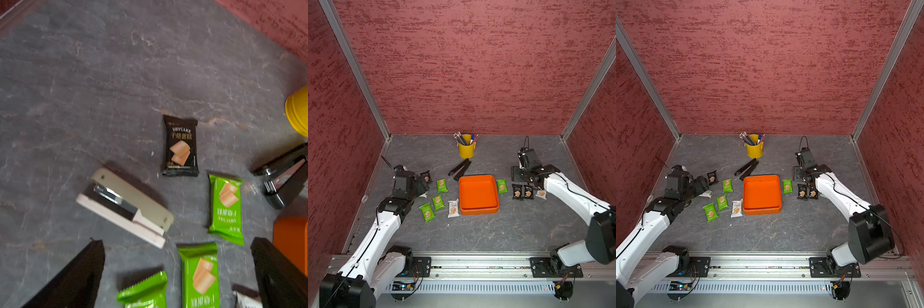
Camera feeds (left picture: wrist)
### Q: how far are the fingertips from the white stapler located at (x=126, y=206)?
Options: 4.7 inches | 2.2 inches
4.7 inches

